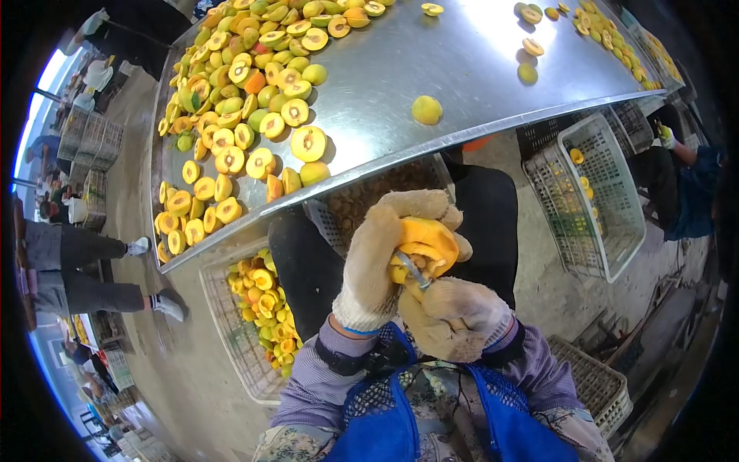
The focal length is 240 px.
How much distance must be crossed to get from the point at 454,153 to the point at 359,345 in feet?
2.323

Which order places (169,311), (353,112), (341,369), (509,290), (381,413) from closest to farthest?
(381,413) < (341,369) < (509,290) < (353,112) < (169,311)

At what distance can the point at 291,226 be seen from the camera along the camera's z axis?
41.3 cm

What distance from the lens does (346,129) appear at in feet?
1.493

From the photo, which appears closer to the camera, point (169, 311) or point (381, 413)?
point (381, 413)

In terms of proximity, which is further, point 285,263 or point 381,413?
point 285,263

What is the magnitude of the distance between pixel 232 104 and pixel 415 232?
1.817 feet

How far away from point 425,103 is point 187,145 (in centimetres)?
65.1

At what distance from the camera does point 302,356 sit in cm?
24.3

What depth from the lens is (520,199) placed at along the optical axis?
0.751 m

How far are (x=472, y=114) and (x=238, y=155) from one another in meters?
0.516

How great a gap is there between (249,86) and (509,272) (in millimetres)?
692

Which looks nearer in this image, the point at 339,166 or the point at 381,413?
the point at 381,413

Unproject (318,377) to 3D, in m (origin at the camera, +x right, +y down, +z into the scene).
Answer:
(-0.064, 0.182, 0.228)

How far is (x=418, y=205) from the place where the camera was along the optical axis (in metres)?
0.173

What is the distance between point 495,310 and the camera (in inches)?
7.23

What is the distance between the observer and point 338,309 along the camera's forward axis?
21.5 cm

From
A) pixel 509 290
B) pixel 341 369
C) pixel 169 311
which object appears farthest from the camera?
pixel 169 311

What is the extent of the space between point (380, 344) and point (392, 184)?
541mm

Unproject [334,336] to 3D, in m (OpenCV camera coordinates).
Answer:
(-0.040, 0.119, 0.225)

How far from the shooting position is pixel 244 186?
1.573 ft

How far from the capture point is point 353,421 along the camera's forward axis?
0.167 meters

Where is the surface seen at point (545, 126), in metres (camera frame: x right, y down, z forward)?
(0.707, -0.389, 0.722)
